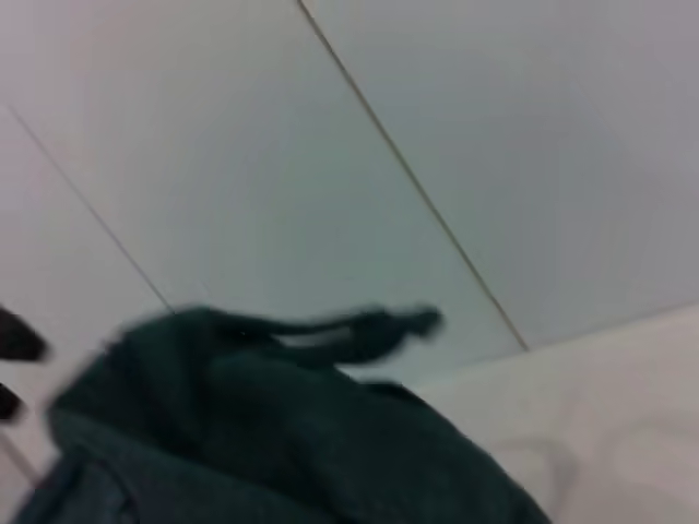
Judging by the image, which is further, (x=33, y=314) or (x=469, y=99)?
(x=33, y=314)

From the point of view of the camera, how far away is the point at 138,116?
0.591m

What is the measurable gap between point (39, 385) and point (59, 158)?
45.3 cm

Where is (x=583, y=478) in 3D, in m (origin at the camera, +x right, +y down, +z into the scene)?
(0.131, 0.124, 0.384)

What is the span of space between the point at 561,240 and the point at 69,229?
536mm

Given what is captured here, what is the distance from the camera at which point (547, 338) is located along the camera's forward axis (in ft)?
1.649

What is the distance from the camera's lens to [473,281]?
50.9 centimetres

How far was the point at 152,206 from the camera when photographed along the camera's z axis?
645mm

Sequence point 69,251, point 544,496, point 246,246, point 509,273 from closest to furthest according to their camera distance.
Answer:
1. point 544,496
2. point 509,273
3. point 246,246
4. point 69,251

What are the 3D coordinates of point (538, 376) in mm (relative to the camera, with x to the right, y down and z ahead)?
(134, 83, 490)

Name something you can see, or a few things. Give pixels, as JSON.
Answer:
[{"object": "bag", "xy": [274, 438]}, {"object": "strap", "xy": [340, 325]}]

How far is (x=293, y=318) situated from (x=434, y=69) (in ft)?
0.943

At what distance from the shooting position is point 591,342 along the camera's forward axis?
0.476 meters

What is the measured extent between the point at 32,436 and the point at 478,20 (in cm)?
103.7

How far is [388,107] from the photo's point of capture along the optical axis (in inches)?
18.35

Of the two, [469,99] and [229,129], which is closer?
[469,99]

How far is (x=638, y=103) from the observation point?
1.275 ft

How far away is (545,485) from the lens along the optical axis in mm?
399
